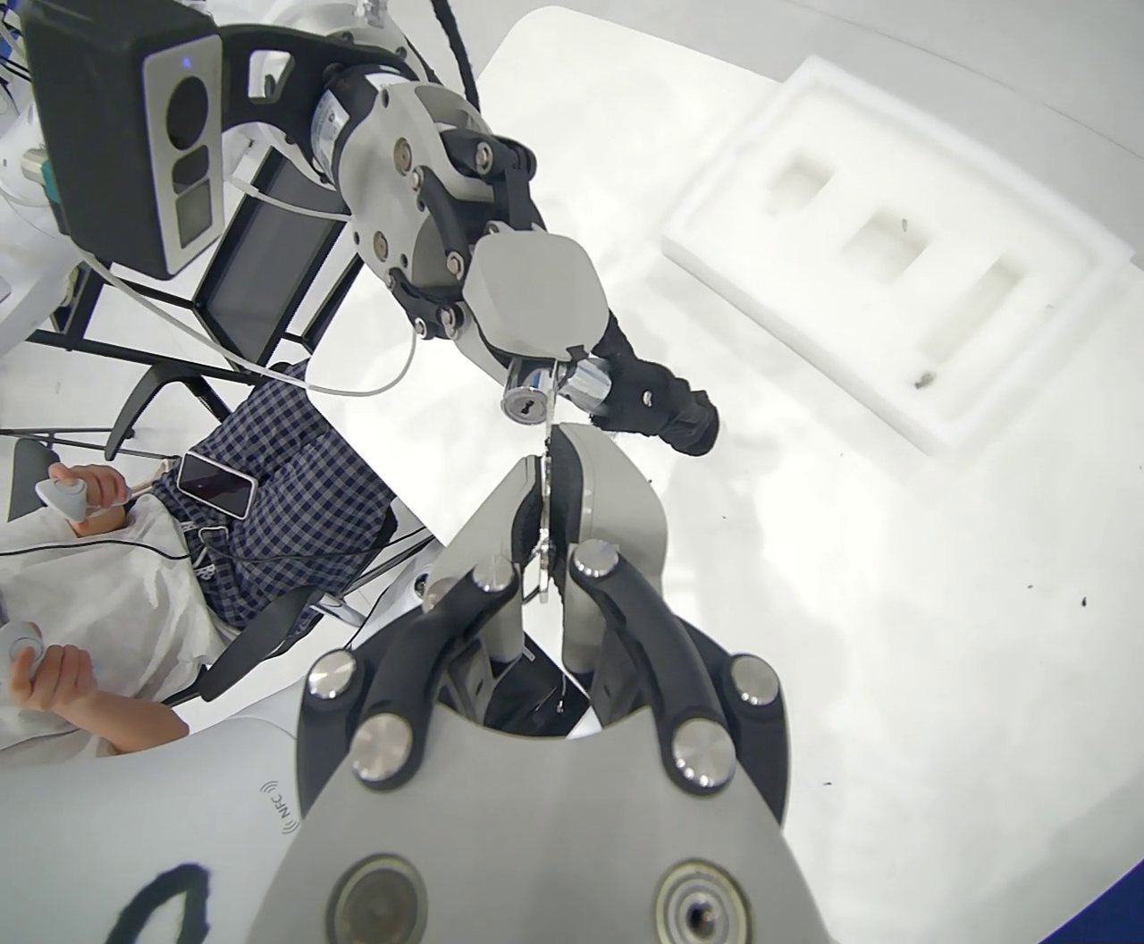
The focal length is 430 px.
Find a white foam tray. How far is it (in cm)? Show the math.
Position in the image: (895, 266)
Opposite edges: (806, 358), (972, 140)
Size in the image = √((972 − 806)² + (358 − 140)²) = 274 px
Actual size ≈ 21.4 cm
Distance = focal length × actual size ÷ size in the image = 430 × 21.4 ÷ 274 = 33.6 cm
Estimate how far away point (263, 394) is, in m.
0.73
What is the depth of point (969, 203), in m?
0.30
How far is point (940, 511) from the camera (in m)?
0.33
